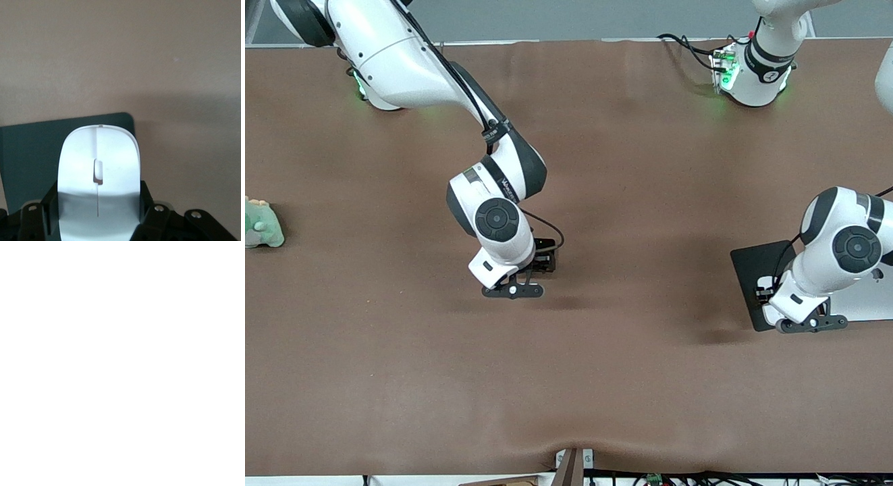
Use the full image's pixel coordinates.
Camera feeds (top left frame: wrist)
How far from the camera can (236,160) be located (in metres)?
0.217

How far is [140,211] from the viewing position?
0.135m

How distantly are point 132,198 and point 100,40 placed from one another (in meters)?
0.158

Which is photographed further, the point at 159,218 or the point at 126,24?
the point at 126,24

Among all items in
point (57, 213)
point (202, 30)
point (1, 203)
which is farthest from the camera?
point (1, 203)

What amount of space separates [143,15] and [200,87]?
0.095 m

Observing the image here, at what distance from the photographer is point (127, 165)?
0.128 metres

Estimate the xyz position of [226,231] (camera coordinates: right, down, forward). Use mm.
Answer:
(52, 54, 96)

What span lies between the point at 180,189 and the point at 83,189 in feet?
0.450

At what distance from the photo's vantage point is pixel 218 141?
215mm

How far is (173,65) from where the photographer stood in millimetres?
206

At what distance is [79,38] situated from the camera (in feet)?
0.671

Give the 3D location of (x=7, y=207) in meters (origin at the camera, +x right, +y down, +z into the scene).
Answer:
(-0.137, 0.107, 0.228)

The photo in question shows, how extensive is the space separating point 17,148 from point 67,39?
5.31 inches

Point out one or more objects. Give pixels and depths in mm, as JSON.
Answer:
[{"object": "white mouse", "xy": [99, 165], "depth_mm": 126}]

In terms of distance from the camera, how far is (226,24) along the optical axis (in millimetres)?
201

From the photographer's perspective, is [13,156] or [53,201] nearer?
[53,201]

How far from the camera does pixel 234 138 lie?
214 mm
